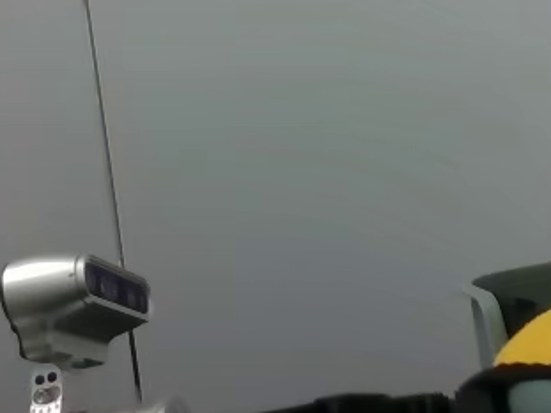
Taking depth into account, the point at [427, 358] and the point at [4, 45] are 425 millimetres apart.
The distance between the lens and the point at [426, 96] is 920 millimetres.
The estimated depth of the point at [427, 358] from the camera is 911 millimetres.
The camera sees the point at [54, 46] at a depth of 830 millimetres.
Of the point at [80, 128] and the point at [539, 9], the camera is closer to the point at [80, 128].
